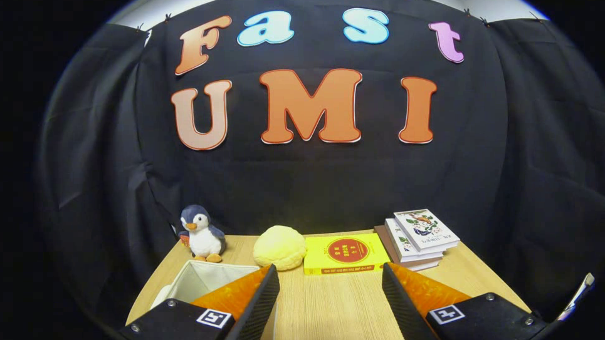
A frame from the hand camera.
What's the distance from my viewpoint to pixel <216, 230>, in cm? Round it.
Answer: 65 centimetres
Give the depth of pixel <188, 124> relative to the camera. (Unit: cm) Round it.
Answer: 80 centimetres
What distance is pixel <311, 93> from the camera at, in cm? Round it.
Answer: 71 centimetres
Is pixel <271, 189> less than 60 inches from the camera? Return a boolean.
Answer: true
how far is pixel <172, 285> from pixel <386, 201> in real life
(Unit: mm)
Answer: 834 millimetres
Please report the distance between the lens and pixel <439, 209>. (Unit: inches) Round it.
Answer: 32 inches
